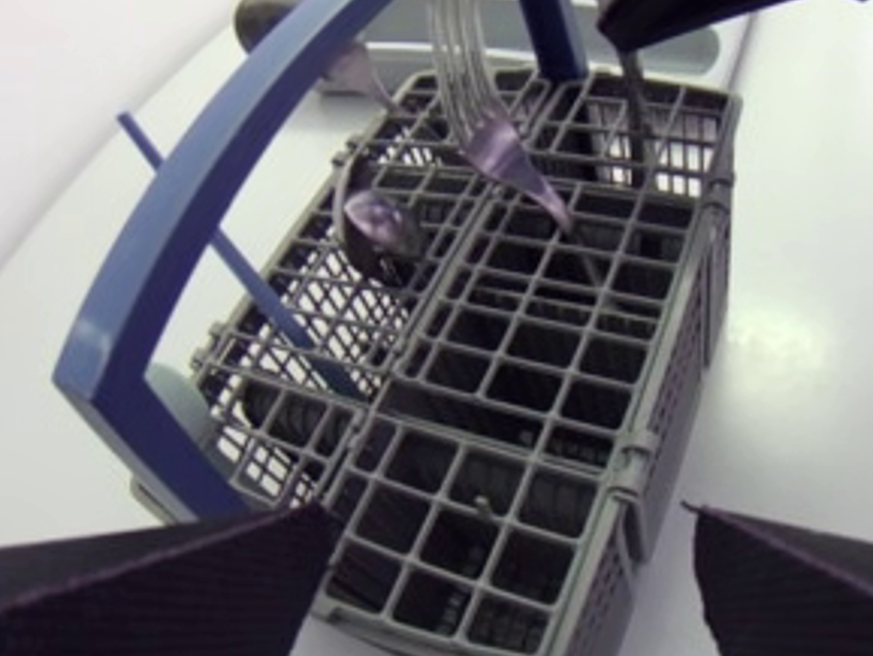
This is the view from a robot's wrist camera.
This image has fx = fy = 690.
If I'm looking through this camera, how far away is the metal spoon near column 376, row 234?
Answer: 19.8 centimetres
